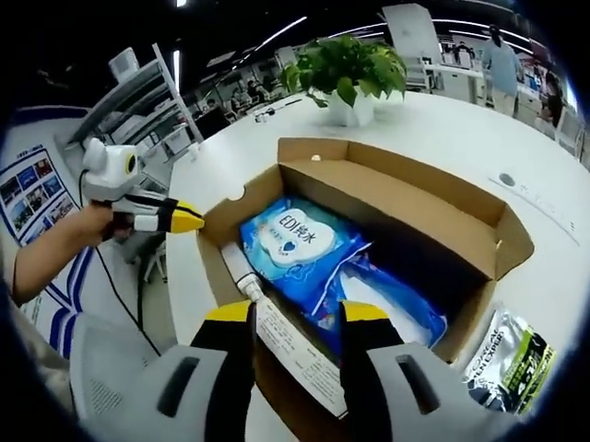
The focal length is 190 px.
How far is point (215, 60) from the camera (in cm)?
407.8
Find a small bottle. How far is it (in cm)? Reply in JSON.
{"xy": [244, 276], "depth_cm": 22.6}
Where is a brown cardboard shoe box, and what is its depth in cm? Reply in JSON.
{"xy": [443, 234], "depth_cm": 12.1}
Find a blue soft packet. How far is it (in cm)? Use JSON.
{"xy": [298, 243], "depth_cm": 21.5}
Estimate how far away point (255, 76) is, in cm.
482.1
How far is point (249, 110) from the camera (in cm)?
486.1
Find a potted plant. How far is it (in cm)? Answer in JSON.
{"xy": [351, 69], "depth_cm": 36.9}
